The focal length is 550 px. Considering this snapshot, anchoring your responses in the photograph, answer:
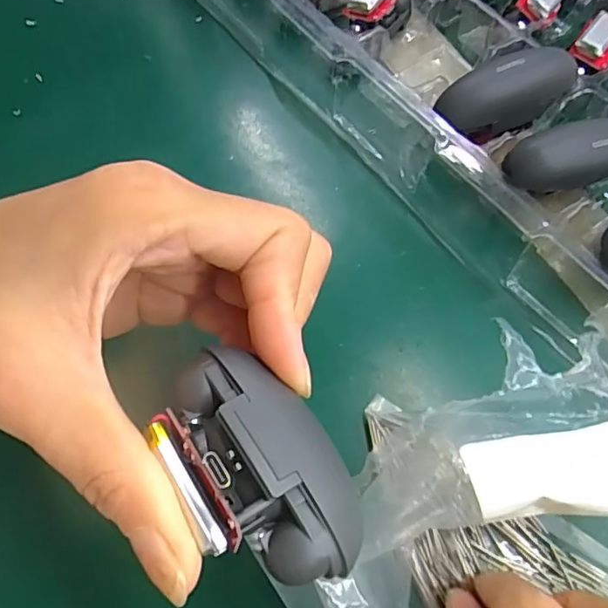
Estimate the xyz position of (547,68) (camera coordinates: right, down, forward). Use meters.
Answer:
(0.107, -0.103, 0.242)

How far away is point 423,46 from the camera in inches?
11.76

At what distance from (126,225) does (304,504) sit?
8.0 cm

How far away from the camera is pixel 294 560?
4.97 inches

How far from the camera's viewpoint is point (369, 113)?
280 millimetres

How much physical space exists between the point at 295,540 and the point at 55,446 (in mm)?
59

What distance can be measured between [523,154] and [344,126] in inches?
3.47

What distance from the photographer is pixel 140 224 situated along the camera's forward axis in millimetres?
136

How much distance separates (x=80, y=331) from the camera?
0.442ft

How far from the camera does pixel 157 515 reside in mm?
125

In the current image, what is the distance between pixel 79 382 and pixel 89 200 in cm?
4.6

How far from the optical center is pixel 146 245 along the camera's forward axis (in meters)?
0.14

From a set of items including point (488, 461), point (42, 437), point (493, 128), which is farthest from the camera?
point (493, 128)

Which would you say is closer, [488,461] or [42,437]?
[42,437]

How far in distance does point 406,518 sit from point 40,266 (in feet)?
0.39

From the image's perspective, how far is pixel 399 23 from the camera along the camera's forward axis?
29.7 centimetres

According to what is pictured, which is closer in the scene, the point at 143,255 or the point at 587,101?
the point at 143,255

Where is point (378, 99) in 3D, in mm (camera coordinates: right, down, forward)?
(38, -106, 285)

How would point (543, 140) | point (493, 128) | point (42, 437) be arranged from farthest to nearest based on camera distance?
point (493, 128), point (543, 140), point (42, 437)

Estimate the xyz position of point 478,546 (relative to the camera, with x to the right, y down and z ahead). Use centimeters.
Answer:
(6.2, 8.6, 19.3)

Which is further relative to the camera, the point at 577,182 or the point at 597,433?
the point at 577,182

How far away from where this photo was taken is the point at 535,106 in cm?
24.7
